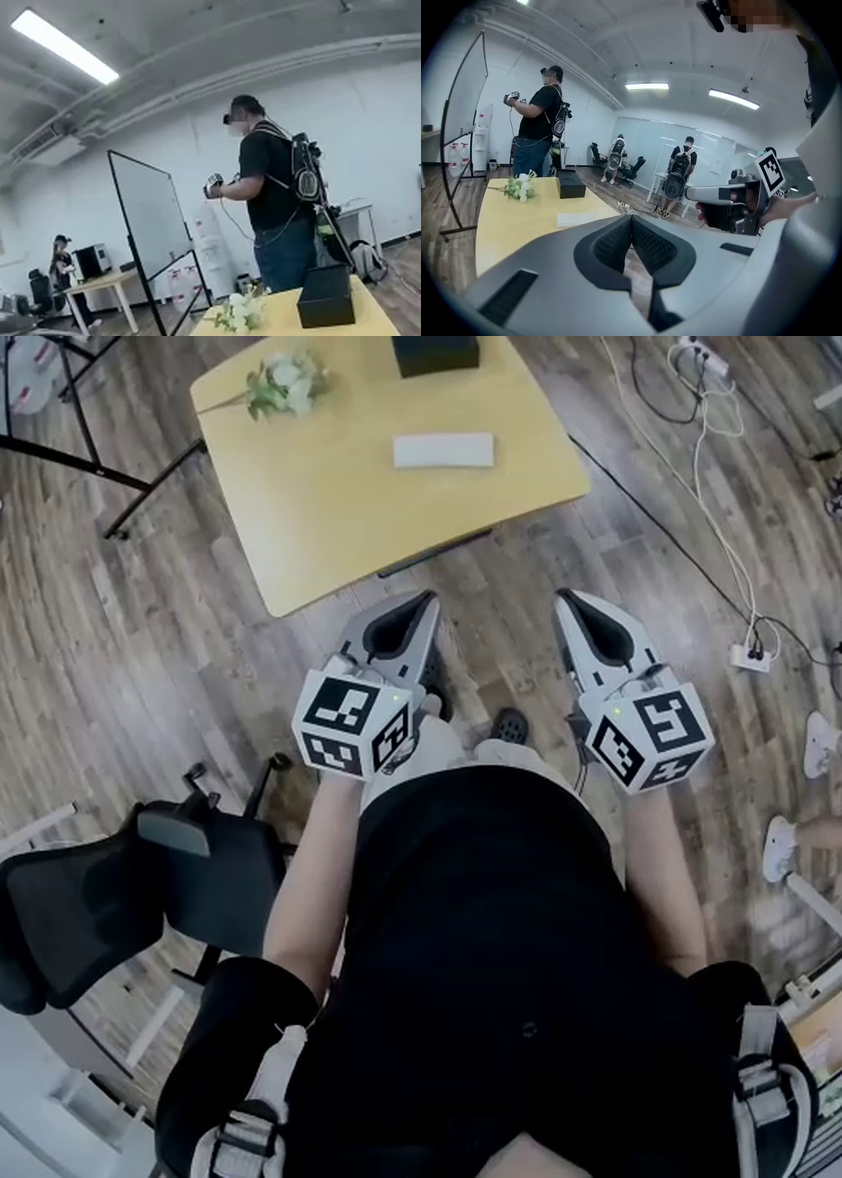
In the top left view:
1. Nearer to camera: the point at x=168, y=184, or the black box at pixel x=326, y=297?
The black box at pixel x=326, y=297
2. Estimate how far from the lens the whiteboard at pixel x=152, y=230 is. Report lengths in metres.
1.820 metres
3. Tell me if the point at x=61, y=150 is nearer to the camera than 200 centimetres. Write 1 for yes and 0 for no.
0
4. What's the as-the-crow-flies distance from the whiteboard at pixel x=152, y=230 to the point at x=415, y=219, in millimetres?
3728 millimetres
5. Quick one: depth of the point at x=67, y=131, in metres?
3.726 metres
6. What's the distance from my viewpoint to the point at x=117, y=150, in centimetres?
405.0 centimetres
